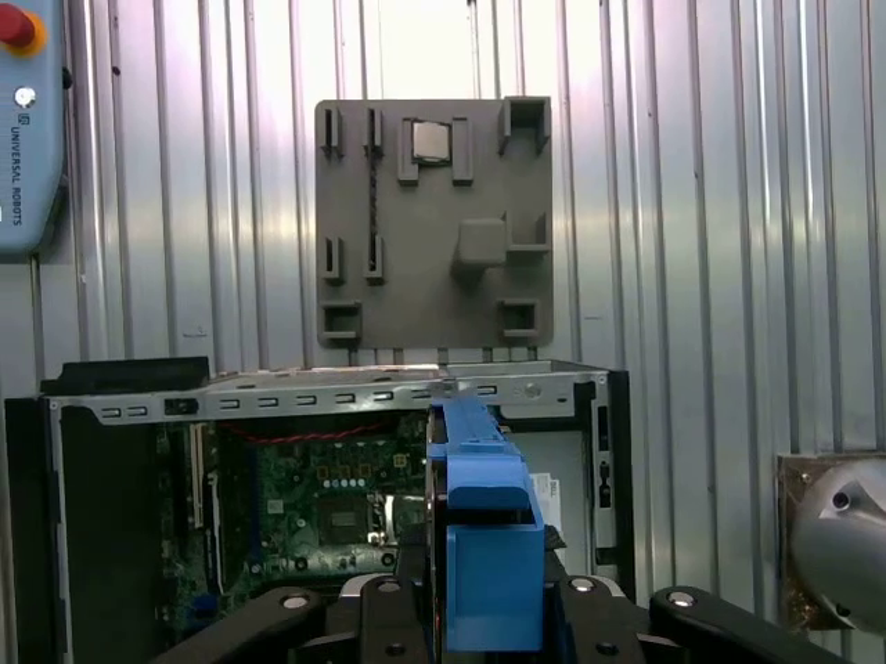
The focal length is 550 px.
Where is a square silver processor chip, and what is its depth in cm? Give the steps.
Position in the image: (432, 148)
Edges: (431, 122), (431, 163)
Size in pixels = 163 - 122 = 41 px
Real size ~ 3.6 cm
Distance = focal length * real size / size in pixels = 550 * 3.6 / 41 = 48.3 cm
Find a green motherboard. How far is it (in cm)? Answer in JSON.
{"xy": [299, 501], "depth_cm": 47.0}
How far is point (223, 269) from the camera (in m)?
0.487
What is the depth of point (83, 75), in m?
0.483
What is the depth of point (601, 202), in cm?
49.3
